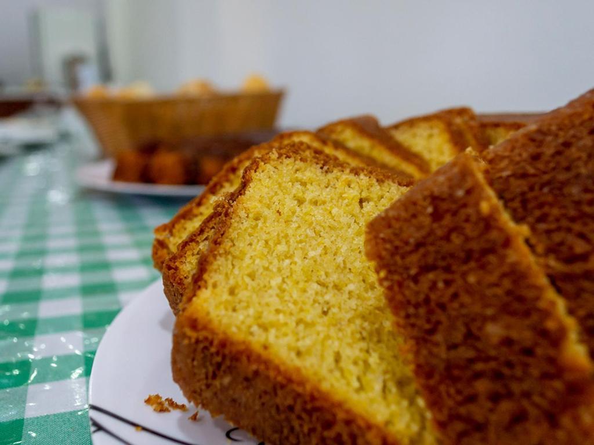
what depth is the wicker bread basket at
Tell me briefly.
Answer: I'd estimate 40 inches.
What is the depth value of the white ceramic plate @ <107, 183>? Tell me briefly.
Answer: 34 inches or so.
